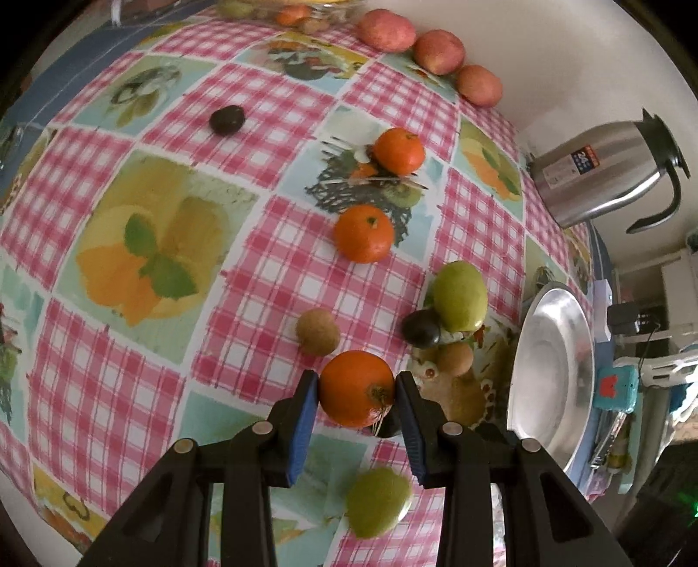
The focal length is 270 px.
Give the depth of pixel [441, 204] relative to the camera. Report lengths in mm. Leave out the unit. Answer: 212
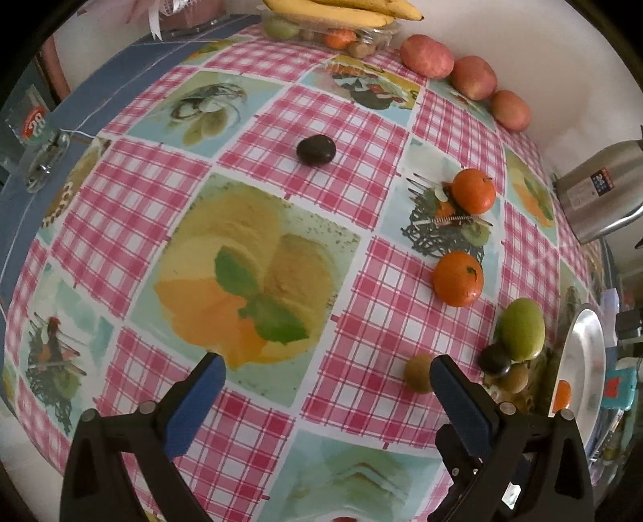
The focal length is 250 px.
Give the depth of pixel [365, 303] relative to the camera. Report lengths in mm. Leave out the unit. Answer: 150
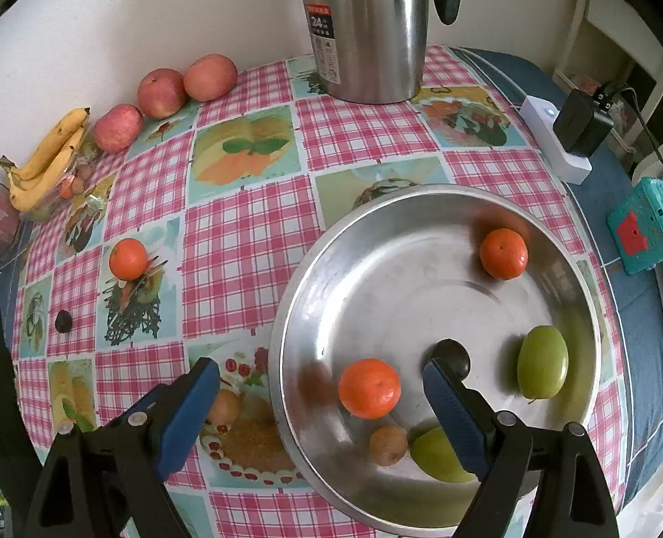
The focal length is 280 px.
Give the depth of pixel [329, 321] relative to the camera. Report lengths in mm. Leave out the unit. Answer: 184
